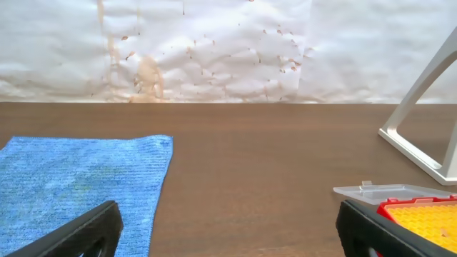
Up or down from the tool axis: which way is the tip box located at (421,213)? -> It's down in the gripper's frame.
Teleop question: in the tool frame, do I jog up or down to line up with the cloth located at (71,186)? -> It's down.
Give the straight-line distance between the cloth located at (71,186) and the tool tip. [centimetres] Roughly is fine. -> Distance is 33 centimetres.
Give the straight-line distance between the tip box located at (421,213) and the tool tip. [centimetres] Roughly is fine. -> Distance is 26 centimetres.
